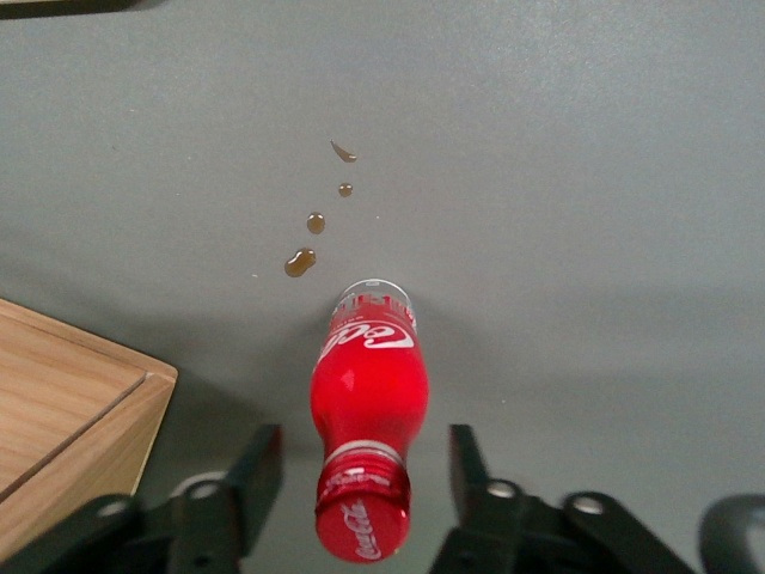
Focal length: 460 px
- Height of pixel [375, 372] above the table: 12.4 cm.
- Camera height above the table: 29.2 cm.
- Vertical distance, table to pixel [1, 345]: 4.8 cm.
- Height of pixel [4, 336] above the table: 4.0 cm.
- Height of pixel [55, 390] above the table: 6.8 cm.
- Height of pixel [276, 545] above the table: 0.0 cm.
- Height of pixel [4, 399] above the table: 8.7 cm.
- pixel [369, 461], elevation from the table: 17.4 cm.
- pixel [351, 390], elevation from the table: 13.1 cm.
